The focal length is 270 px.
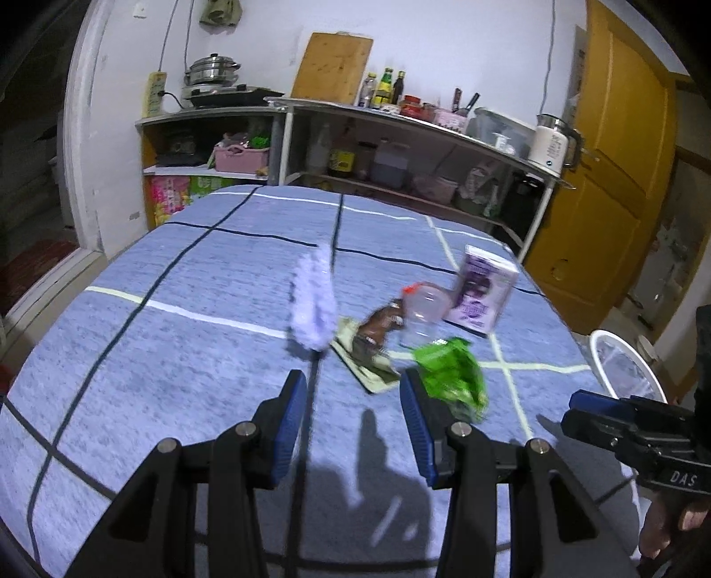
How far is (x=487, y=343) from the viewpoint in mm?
242

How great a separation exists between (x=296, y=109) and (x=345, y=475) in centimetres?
104.0

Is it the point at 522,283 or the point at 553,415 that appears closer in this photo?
the point at 553,415

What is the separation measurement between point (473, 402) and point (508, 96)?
1.514m

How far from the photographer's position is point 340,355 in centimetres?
19.8

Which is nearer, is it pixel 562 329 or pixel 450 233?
pixel 562 329

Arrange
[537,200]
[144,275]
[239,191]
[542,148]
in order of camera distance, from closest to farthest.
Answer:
[144,275]
[239,191]
[542,148]
[537,200]

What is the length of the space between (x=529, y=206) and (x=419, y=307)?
1.240 metres

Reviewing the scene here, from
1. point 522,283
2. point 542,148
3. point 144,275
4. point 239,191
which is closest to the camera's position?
point 144,275

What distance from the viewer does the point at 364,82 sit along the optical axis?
96.0cm

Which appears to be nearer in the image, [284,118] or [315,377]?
[315,377]

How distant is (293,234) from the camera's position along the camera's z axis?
13.28 inches

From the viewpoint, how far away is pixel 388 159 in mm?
1076

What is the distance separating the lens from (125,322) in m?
0.169

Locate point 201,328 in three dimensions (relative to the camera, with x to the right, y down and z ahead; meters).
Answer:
(-0.115, 0.018, 0.188)

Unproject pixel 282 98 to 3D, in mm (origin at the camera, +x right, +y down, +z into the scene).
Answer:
(-238, -712, 721)

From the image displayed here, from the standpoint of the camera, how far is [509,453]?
6.3 cm

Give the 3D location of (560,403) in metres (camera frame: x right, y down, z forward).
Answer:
(0.196, 0.092, 0.190)

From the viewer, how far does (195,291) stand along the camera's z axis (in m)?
0.217

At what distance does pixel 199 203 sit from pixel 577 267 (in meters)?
1.568

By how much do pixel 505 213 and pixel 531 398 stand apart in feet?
4.189

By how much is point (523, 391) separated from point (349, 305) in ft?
0.584

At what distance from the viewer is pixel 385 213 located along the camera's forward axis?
0.460 metres
